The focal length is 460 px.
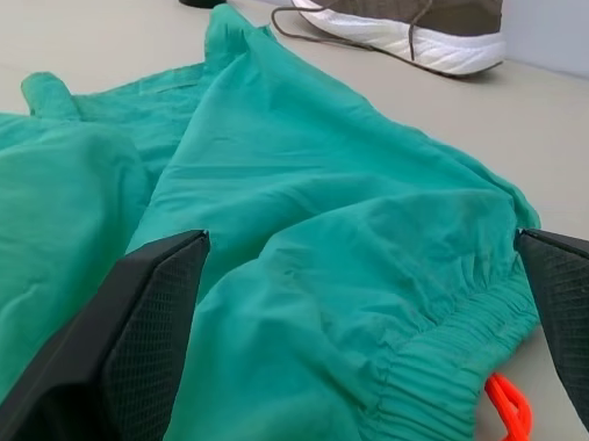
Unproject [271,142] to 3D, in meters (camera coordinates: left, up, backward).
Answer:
(0.014, 0.049, -0.285)

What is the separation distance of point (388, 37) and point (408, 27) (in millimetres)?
25

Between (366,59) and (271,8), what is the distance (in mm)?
201

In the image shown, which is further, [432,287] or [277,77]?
[277,77]

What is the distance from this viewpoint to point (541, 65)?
54.7 centimetres

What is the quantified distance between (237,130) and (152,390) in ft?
0.750

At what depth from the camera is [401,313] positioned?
0.172 metres

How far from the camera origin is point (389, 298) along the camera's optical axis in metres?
0.177

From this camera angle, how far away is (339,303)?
0.562 feet

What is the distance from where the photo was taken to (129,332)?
0.066 m

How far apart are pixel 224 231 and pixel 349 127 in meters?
0.137

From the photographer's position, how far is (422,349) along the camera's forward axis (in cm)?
15.3

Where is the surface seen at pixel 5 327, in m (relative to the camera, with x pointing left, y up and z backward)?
(0.078, -0.029, -0.128)

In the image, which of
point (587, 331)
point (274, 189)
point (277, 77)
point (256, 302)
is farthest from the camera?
point (277, 77)

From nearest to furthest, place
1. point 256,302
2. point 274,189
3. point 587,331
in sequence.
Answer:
1. point 587,331
2. point 256,302
3. point 274,189

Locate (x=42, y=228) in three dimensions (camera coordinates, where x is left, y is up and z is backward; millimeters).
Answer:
(87, -3, -162)

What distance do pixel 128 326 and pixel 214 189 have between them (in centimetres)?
16.3

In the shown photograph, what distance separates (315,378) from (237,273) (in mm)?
44

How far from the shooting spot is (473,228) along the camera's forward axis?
0.724 feet

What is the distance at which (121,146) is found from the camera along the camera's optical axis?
23.9 cm

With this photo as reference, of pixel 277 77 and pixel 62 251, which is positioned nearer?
pixel 62 251

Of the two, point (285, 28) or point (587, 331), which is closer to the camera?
point (587, 331)

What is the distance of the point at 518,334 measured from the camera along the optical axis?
6.90 inches
